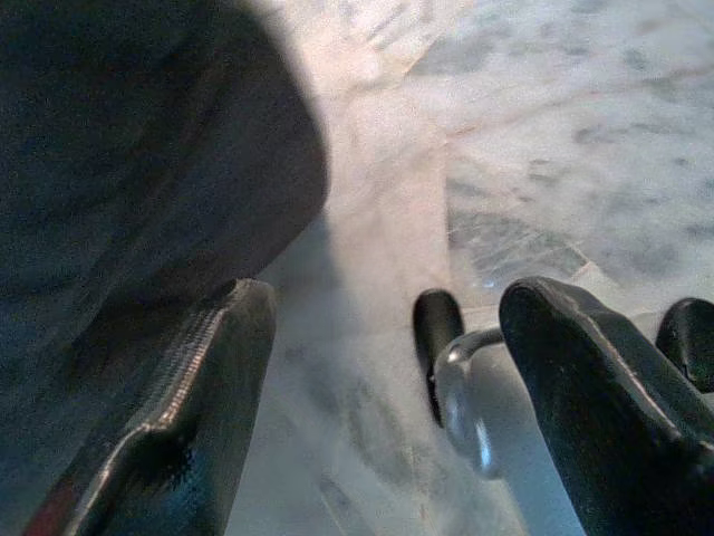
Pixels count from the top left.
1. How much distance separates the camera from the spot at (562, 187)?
Depth: 0.621 m.
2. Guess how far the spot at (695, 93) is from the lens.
The depth is 0.604 m.
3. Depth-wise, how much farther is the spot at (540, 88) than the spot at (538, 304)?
Approximately 0.538 m.
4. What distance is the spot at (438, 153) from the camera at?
0.642 m from the camera.
